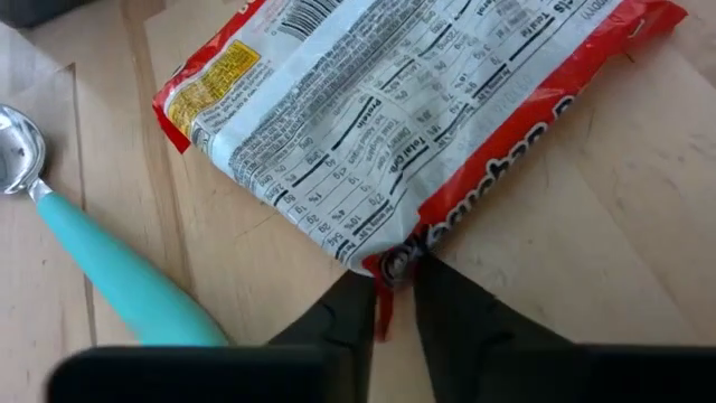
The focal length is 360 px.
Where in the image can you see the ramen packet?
[414,123]

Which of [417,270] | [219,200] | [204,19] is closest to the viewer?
[417,270]

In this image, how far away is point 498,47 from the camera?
9.7 centimetres

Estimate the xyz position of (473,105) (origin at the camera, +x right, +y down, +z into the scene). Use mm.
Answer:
(30, -26, 96)

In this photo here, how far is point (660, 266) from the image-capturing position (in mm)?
95

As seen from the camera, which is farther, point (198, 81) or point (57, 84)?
point (57, 84)

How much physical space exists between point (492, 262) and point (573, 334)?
27 millimetres

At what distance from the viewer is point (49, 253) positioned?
0.150 meters

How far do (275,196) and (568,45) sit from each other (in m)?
0.086

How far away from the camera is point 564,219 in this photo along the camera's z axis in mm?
104

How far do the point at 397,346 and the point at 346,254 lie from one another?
0.124 feet

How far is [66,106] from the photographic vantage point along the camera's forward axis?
0.178 meters

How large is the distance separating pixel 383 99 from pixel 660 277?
3.44 inches

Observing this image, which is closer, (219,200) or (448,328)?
(448,328)

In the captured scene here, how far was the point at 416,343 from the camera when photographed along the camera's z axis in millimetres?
104

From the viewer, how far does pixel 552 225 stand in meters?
0.105

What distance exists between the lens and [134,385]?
3.6 cm

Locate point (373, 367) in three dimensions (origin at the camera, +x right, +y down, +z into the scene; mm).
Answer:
(3, 47, 105)
